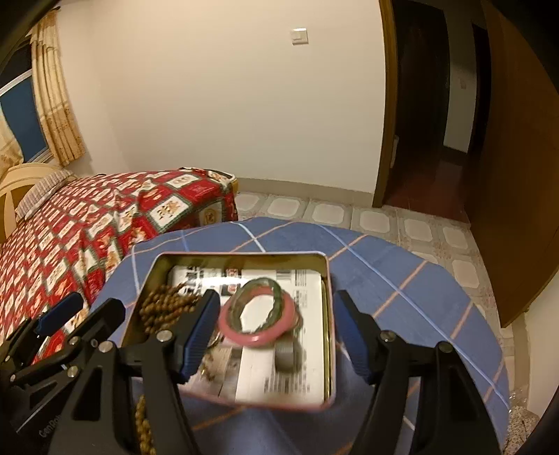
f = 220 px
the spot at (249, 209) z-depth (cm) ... 144.0
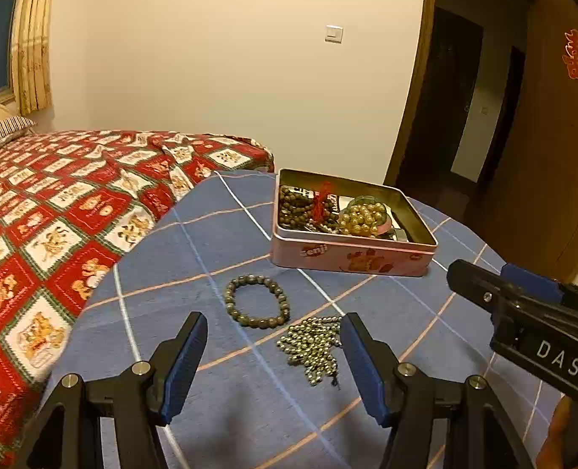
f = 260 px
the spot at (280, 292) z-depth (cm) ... 24.2
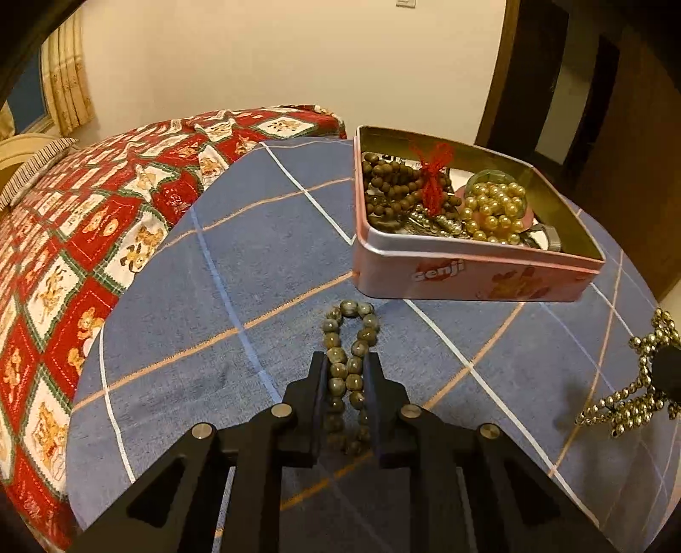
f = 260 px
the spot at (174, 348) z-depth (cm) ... 11.8
